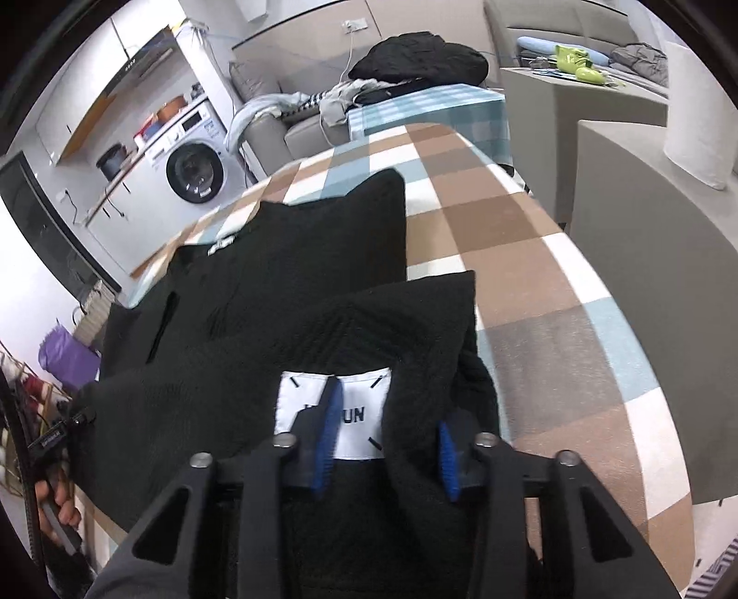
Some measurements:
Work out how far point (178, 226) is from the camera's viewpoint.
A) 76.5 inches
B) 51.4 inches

A

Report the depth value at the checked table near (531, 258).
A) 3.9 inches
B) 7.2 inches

B

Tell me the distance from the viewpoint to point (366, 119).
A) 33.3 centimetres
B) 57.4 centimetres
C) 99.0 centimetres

C

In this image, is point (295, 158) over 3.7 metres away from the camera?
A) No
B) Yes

A

